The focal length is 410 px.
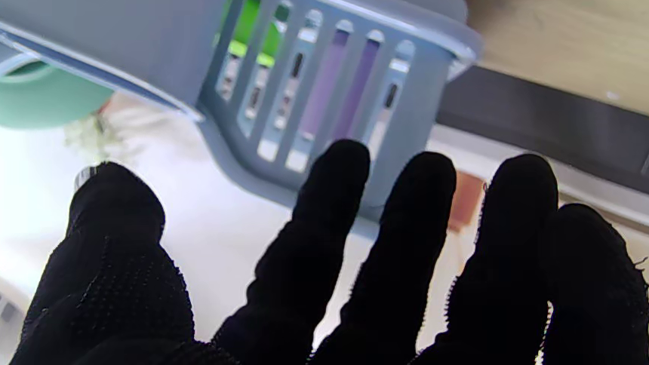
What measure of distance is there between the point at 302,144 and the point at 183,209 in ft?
1.910

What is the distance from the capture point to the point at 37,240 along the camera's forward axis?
2.945 ft

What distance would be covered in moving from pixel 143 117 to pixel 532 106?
2.282ft

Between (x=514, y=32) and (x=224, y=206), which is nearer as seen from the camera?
(x=514, y=32)

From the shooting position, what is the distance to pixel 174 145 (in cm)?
79.8

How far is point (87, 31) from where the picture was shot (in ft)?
0.673

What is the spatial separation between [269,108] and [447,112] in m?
0.414

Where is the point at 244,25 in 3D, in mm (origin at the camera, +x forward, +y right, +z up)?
(268, -52, 103)

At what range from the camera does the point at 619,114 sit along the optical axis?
521 millimetres

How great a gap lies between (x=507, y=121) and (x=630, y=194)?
7.11 inches

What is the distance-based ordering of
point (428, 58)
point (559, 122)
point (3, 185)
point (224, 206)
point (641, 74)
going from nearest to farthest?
point (428, 58), point (641, 74), point (559, 122), point (224, 206), point (3, 185)

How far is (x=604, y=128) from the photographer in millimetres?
533

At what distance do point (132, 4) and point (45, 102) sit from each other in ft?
0.457

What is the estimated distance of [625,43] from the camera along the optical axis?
1.040ft

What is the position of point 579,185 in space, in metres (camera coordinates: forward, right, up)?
(0.554, 0.346, -0.003)

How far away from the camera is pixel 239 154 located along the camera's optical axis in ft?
0.875

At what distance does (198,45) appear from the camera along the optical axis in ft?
0.748

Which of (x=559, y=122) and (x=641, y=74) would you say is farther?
(x=559, y=122)

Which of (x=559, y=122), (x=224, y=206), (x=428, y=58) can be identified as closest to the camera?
(x=428, y=58)

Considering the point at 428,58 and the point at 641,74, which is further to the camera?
the point at 641,74

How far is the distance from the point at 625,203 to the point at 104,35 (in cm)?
61.2

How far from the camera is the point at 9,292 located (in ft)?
3.005

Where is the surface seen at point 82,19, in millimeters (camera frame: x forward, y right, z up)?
(206, -121, 82)
